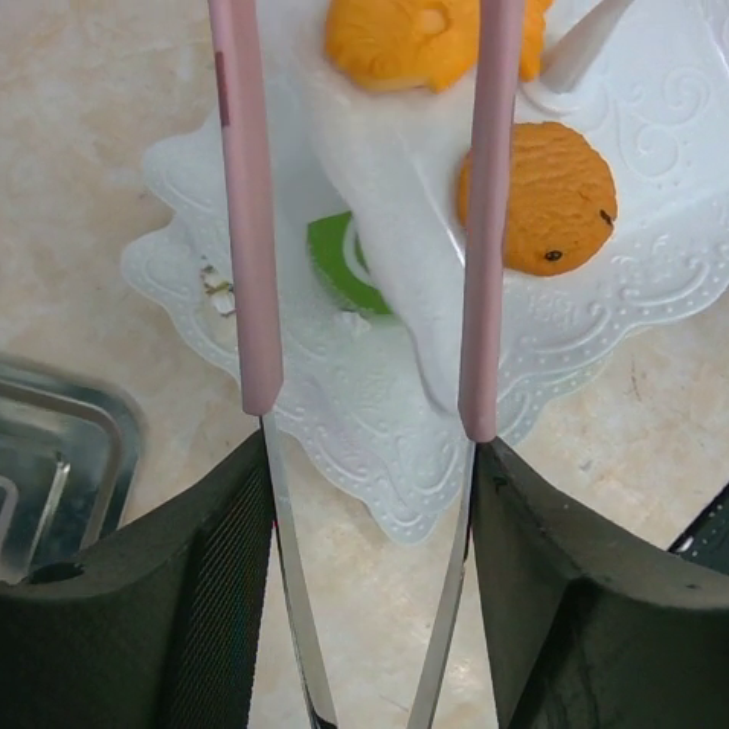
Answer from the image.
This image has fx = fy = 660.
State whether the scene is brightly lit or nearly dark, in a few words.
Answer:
Brightly lit
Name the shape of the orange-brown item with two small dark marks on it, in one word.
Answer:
Round
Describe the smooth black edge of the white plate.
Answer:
The edge is white and scalloped
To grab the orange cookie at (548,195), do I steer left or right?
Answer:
right
